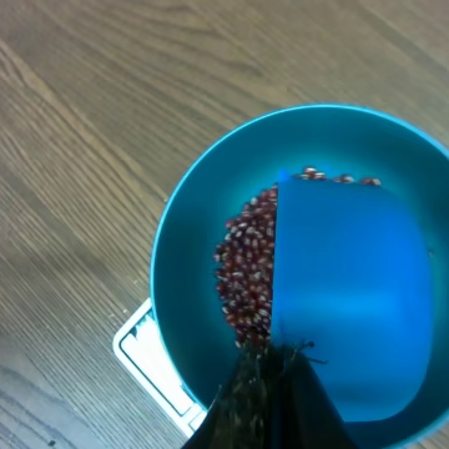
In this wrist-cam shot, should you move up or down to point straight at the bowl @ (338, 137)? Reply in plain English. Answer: The gripper, to aim squarely at the bowl @ (338, 137), must move in the image up.
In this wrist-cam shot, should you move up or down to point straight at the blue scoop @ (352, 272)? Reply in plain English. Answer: The gripper, to aim squarely at the blue scoop @ (352, 272), must move in the image up.
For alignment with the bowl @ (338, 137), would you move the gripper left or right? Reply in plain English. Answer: For alignment with the bowl @ (338, 137), the direction of travel is right.
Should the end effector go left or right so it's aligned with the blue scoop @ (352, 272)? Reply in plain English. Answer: To line up with the blue scoop @ (352, 272), the gripper must shift right.
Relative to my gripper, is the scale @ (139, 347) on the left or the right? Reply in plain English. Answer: With the gripper as reference, the scale @ (139, 347) sits to the left.
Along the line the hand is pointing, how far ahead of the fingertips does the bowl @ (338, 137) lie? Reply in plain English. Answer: The forward offset of the bowl @ (338, 137) from the gripper's fingertips along the approach axis is 5.9 in.
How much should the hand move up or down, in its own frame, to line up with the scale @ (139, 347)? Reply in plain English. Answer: The up/down offset of the scale @ (139, 347) from the tool axis, in the end effector's frame, is 4.9 in down.
